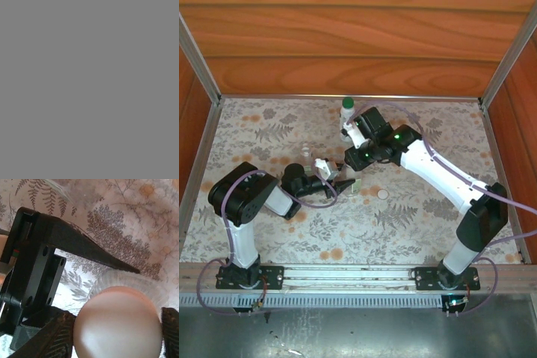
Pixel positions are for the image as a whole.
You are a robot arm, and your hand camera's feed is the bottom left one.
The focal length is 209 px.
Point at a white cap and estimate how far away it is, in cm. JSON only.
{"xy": [118, 334], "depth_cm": 8.7}
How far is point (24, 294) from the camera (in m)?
0.15
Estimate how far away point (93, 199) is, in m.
0.31
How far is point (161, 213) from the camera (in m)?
0.30
